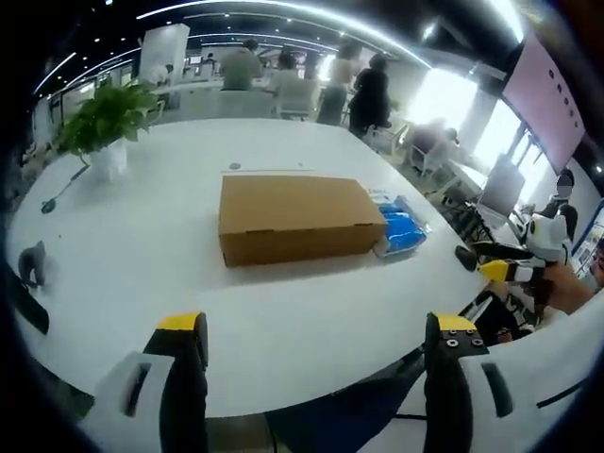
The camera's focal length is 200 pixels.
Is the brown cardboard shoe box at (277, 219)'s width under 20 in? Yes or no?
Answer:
yes
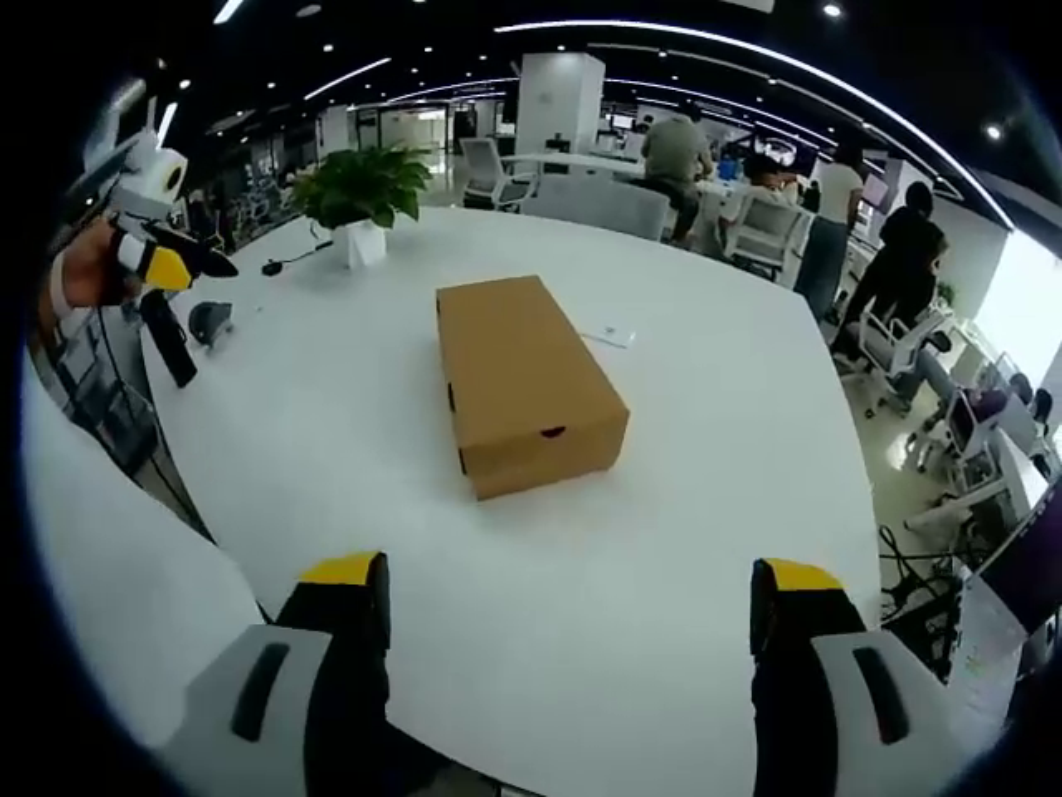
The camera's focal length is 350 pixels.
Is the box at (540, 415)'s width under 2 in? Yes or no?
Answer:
no
